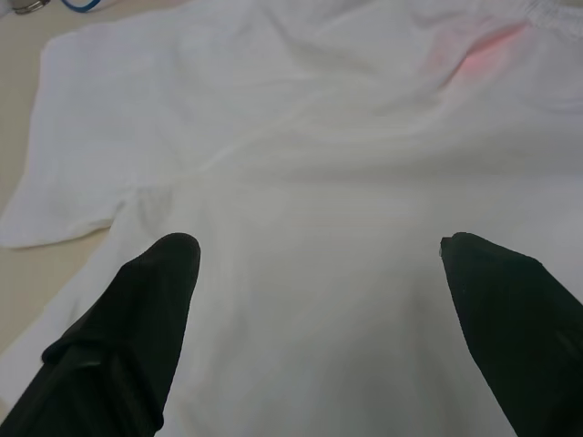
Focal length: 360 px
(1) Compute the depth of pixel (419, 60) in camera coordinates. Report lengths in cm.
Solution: 22.5 centimetres or so.
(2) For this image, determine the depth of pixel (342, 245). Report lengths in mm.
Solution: About 167 millimetres.
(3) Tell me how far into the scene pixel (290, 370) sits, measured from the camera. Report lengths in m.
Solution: Maybe 0.141 metres.
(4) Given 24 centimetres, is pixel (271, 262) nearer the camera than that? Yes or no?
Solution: yes
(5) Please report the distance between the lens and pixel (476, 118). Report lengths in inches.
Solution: 7.6 inches, roughly.
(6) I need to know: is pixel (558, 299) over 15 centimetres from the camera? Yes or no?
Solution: no
